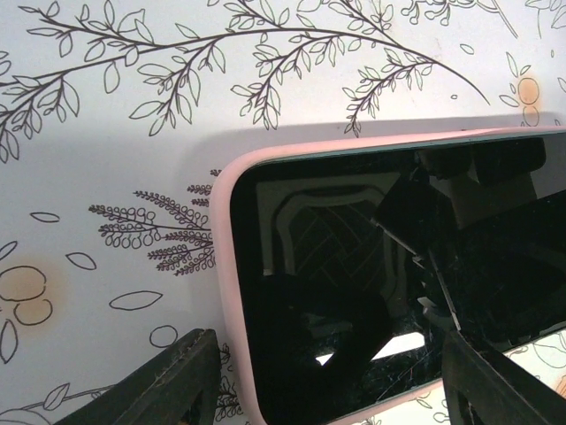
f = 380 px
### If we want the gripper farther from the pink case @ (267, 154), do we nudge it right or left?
right

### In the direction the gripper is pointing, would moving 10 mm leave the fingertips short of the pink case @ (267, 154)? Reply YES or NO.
YES

